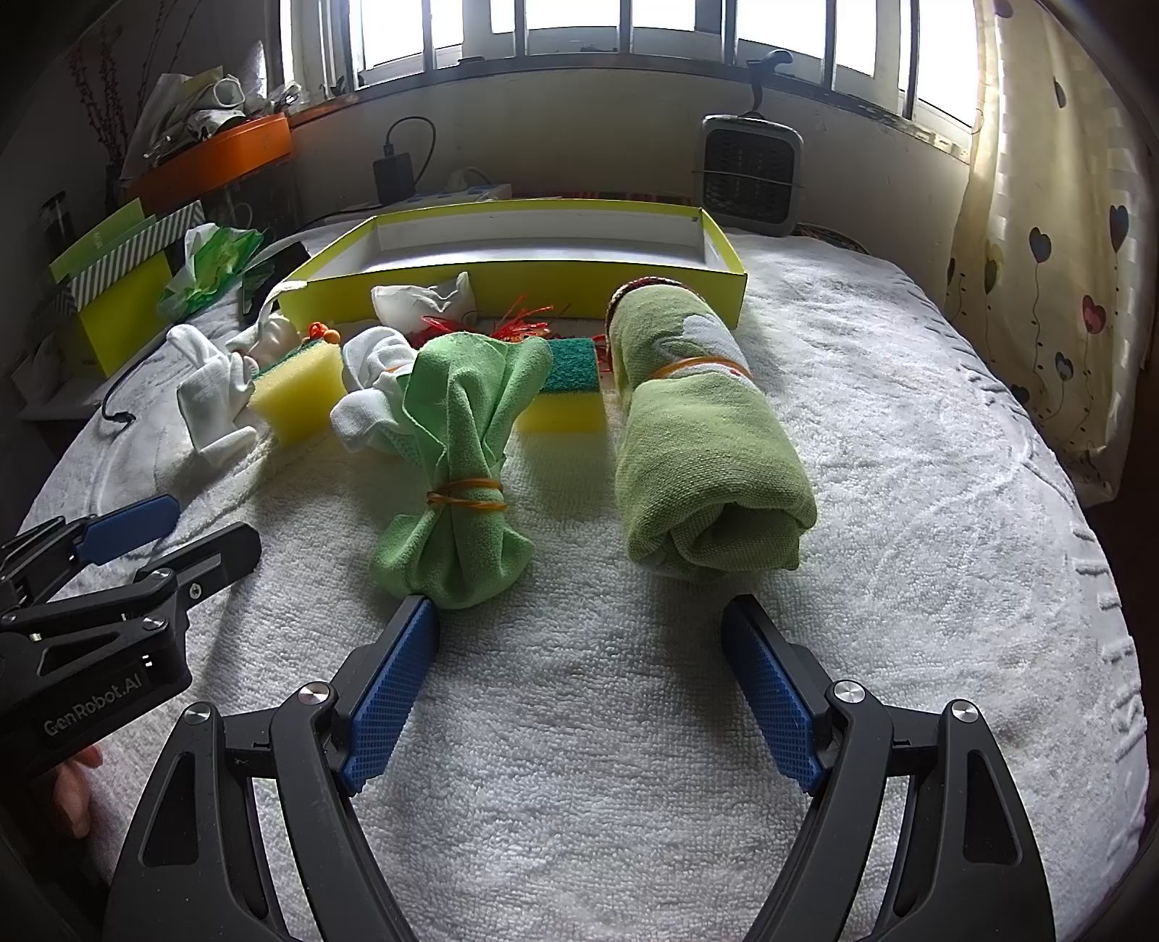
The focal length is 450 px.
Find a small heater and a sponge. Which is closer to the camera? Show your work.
Small heater: at (746, 171), depth ≈ 34.8 cm
Sponge: at (569, 403), depth ≈ 15.3 cm
Comparison: 15.3 < 34.8
Closer: sponge
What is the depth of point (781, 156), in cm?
32.1
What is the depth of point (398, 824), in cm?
7.9
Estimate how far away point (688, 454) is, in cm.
10.3
